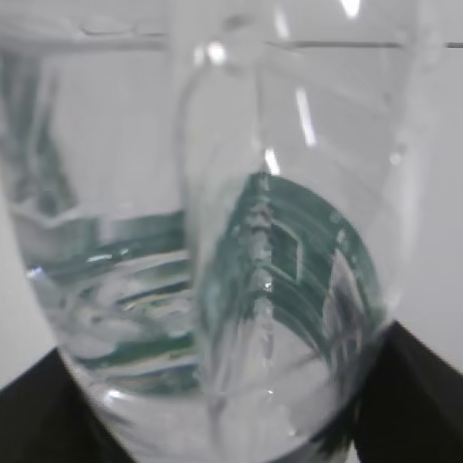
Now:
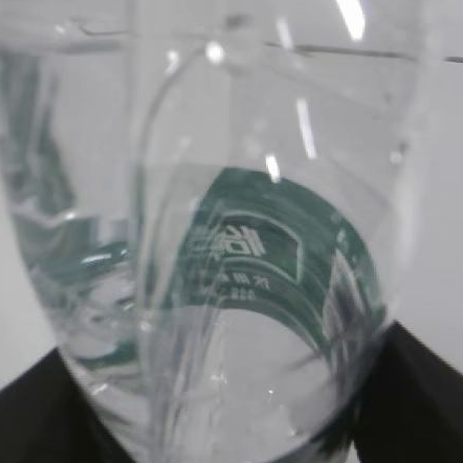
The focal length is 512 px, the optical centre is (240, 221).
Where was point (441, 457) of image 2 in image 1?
on the gripper
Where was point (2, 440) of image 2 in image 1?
on the gripper
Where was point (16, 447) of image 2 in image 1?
on the gripper
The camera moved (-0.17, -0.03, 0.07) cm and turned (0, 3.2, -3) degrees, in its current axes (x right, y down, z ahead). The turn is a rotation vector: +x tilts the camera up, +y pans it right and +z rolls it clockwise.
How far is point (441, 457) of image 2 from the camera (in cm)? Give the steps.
Match in image 1: it moves with the camera, so can't triangulate
Estimated depth ≈ 6.3 cm
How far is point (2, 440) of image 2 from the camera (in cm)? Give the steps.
Match in image 1: it moves with the camera, so can't triangulate
Estimated depth ≈ 6.7 cm
